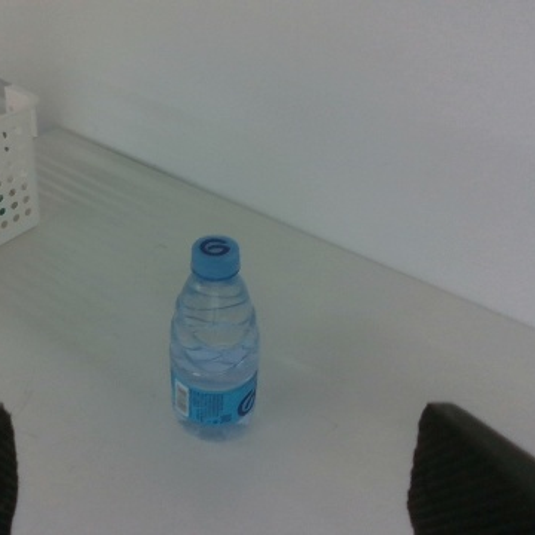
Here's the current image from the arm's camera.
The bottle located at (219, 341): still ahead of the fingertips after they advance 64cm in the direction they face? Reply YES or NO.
NO.
